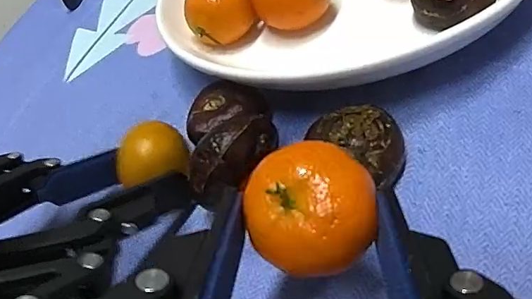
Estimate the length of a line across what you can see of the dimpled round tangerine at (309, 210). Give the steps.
Actual span ≈ 3.8 cm
Endpoints: (306, 140), (313, 277)
Apparent span = sqrt((313 - 306)^2 + (277 - 140)^2) = 137 px
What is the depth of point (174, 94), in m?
0.257
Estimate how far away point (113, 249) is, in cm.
13.3
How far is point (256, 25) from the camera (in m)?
0.261
